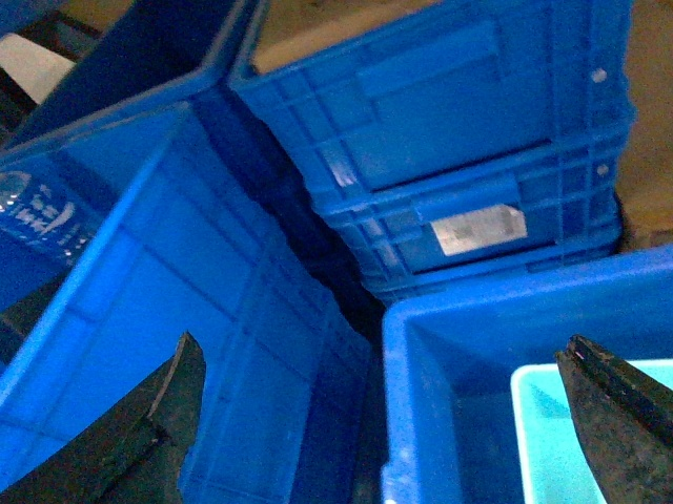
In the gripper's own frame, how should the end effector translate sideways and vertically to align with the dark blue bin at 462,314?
Right: 75 mm and down: 117 mm
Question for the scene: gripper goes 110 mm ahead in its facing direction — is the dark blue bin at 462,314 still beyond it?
Yes
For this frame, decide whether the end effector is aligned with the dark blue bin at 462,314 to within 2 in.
No
